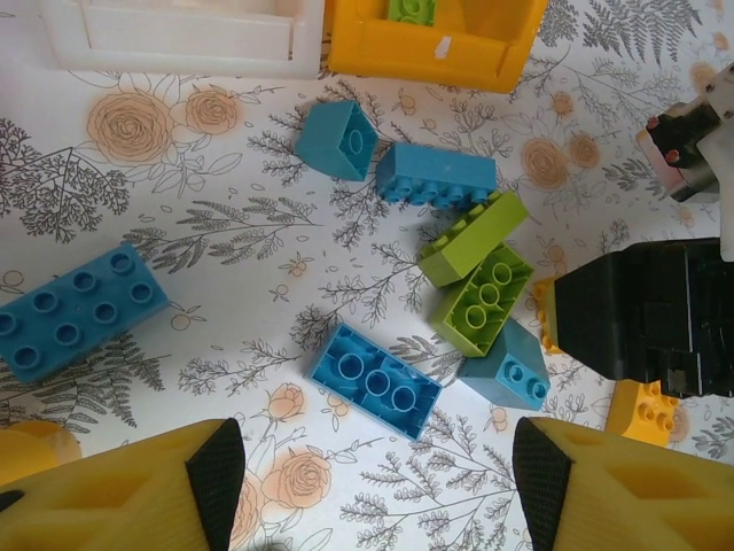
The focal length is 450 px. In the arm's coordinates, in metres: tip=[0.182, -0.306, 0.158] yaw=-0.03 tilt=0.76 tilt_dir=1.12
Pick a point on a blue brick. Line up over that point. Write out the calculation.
Blue brick: pixel (375, 380)
Going straight down, the gripper lands at: (276, 406)
Offset right in the picture ≈ 0.047 m
Offset up in the picture ≈ 0.012 m
Picture right, in the arm's axes = (cos(yaw), sin(yaw)) = (cos(-0.03), sin(-0.03)) = (1.000, -0.030)
Picture up, in the arm's axes = (-sin(yaw), cos(yaw)) = (0.030, 1.000)
Move = offset right × picture right + offset up × picture up = 0.047 × (1.000, -0.030) + 0.012 × (0.030, 1.000) = (0.047, 0.011) m
Target = tip + move = (0.182, -0.306) + (0.047, 0.011) = (0.229, -0.295) m
Distance to move = √(0.047² + 0.011²) = 0.048 m
Lined up to begin with (within 0.02 m)? 0.048 ≥ 0.02, so no
